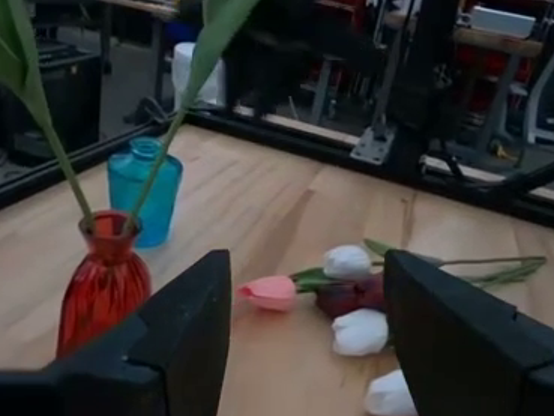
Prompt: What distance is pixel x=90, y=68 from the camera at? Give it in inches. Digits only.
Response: 97.0

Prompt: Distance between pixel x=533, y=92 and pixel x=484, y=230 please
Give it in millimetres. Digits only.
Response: 2586

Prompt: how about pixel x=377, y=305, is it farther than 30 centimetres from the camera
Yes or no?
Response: Yes.

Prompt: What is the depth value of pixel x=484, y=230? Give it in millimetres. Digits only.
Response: 656

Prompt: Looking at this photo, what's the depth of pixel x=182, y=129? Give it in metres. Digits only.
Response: 0.796

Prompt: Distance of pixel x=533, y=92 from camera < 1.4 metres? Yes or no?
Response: No.

